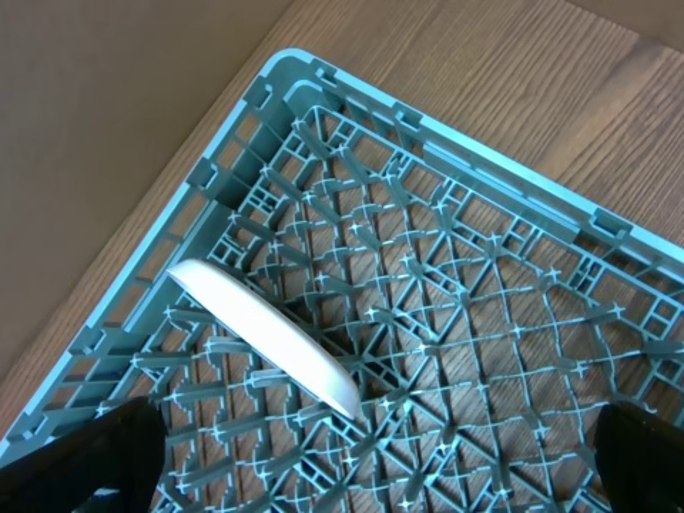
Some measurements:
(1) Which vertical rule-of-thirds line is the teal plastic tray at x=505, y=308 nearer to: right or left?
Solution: right
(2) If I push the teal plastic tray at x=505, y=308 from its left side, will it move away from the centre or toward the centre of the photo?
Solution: away from the centre
